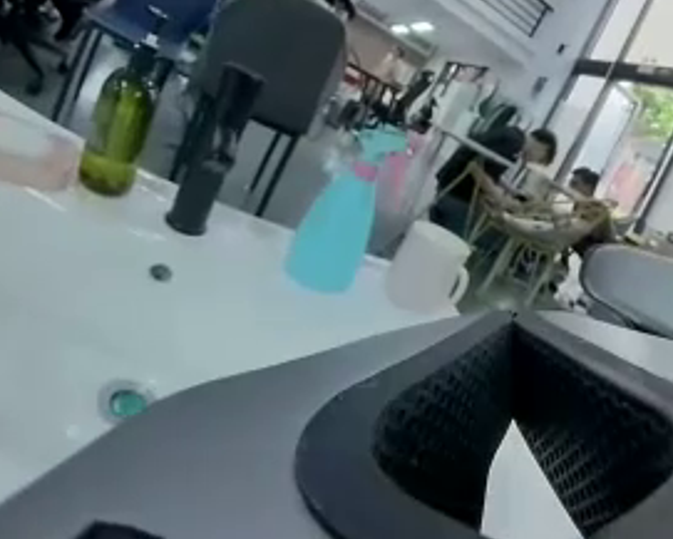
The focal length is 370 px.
camera to the spot at pixel <582, 110> distance pls
A: 4.12 m B: 8.51 m
A
Does the spot at pixel <646, 209> appear deeper in the image than the spot at pixel <440, 202>?
A: Yes B: No
A
Give the depth of the spot at pixel <435, 249> relative to the camera.
A: 0.87 m B: 0.45 m
B
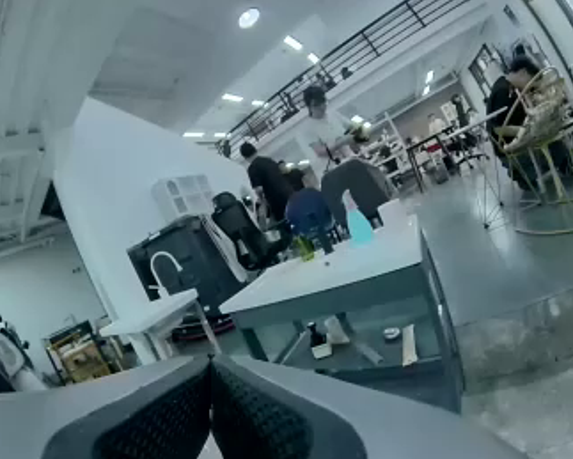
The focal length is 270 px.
camera to the spot at pixel <27, 256> distance pls
A: 3.16 m B: 10.27 m C: 5.70 m
A
Does the spot at pixel <247, 256> appear deeper in the image than the spot at pixel <197, 233>?
A: Yes B: No
A
Give the depth of the spot at pixel <121, 266> relative to the camera.
A: 1.91 m B: 3.84 m
A
